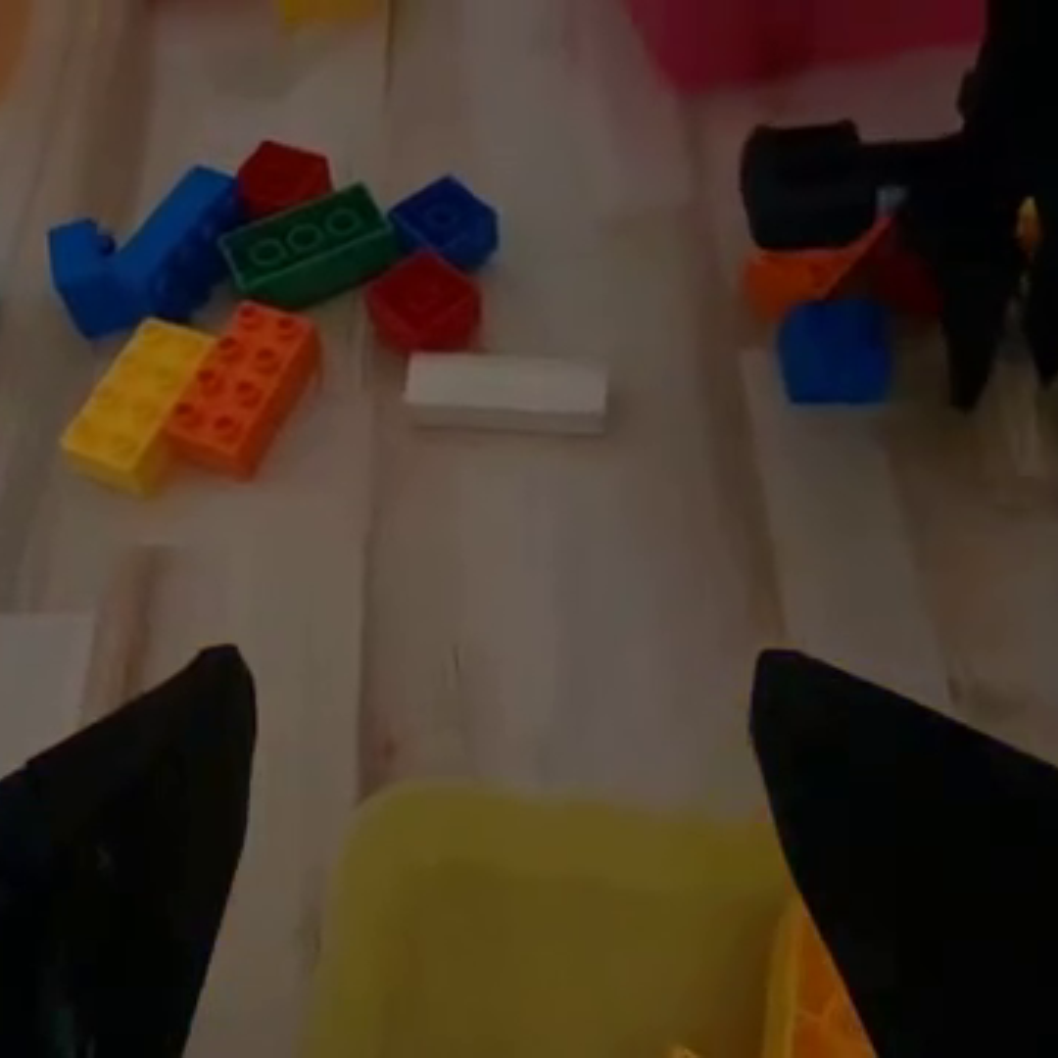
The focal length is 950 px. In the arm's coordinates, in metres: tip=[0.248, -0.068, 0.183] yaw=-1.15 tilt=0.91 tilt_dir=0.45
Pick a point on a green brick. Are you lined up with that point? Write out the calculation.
Green brick: at (312, 251)
Where the gripper would land if it went straight down: (498, 959)
Error right in the image ≈ -0.065 m
Error up in the image ≈ 0.254 m
Image right, in the arm's axes = (cos(yaw), sin(yaw)) = (cos(-1.15), sin(-1.15)) = (0.408, -0.913)
Image up, in the arm's axes = (-sin(yaw), cos(yaw)) = (0.913, 0.408)
Move = error right × image right + error up × image up = -0.065 × (0.408, -0.913) + 0.254 × (0.913, 0.408) = (0.205, 0.163) m
New position = tip + move = (0.248, -0.068) + (0.205, 0.163) = (0.453, 0.095) m
Distance to move = √(0.205² + 0.163²) = 0.262 m
Lined up (within 0.02 m)? 0.262 ≥ 0.02, so no
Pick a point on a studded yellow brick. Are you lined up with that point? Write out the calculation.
Studded yellow brick: at (116, 445)
Where the gripper would land if it went straight down: (498, 959)
Error right in the image ≈ -0.129 m
Error up in the image ≈ 0.164 m
Image right, in the arm's axes = (cos(yaw), sin(yaw)) = (cos(-1.15), sin(-1.15)) = (0.408, -0.913)
Image up, in the arm's axes = (-sin(yaw), cos(yaw)) = (0.913, 0.408)
Move = error right × image right + error up × image up = -0.129 × (0.408, -0.913) + 0.164 × (0.913, 0.408) = (0.097, 0.185) m
New position = tip + move = (0.248, -0.068) + (0.097, 0.185) = (0.345, 0.117) m
Distance to move = √(0.097² + 0.185²) = 0.209 m
Lined up (within 0.02 m)? 0.209 ≥ 0.02, so no
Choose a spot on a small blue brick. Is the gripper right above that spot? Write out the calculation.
Small blue brick: at (442, 218)
Where the gripper would land if it went straight down: (498, 959)
Error right in the image ≈ -0.014 m
Error up in the image ≈ 0.266 m
Image right, in the arm's axes = (cos(yaw), sin(yaw)) = (cos(-1.15), sin(-1.15)) = (0.408, -0.913)
Image up, in the arm's axes = (-sin(yaw), cos(yaw)) = (0.913, 0.408)
Move = error right × image right + error up × image up = -0.014 × (0.408, -0.913) + 0.266 × (0.913, 0.408) = (0.237, 0.121) m
New position = tip + move = (0.248, -0.068) + (0.237, 0.121) = (0.485, 0.053) m
Distance to move = √(0.237² + 0.121²) = 0.266 m
Lined up (within 0.02 m)? 0.266 ≥ 0.02, so no
